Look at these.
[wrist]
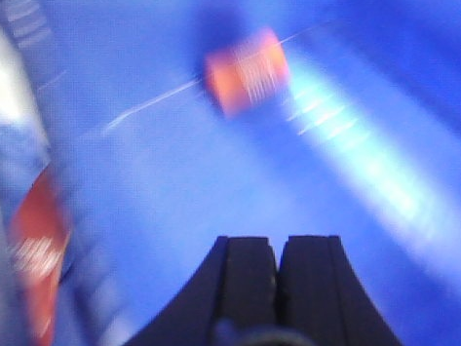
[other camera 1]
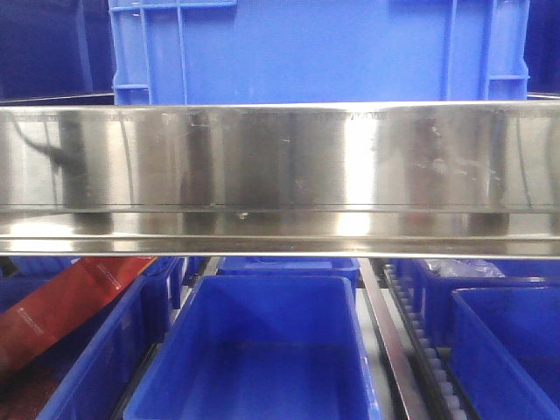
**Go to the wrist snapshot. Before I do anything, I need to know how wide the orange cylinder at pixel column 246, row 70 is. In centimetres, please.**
~9.1 cm.

